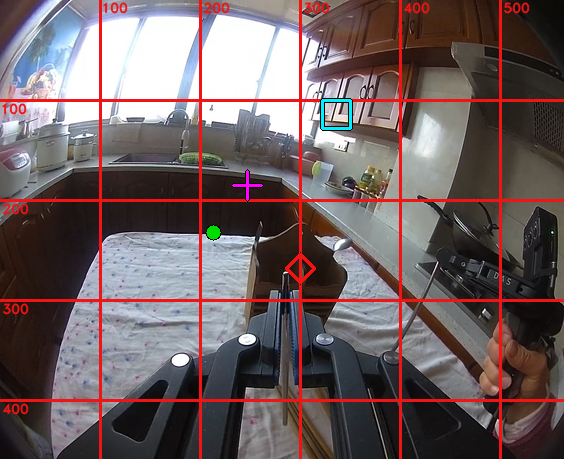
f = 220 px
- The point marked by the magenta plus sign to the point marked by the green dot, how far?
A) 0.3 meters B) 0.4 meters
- B) 0.4 meters
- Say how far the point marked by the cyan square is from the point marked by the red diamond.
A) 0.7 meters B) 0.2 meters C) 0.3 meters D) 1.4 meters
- D) 1.4 meters
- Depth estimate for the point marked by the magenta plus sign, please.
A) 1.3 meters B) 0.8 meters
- A) 1.3 meters
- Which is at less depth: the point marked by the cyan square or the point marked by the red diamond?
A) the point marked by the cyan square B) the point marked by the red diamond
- B) the point marked by the red diamond
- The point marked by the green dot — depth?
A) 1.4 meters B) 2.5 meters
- A) 1.4 meters
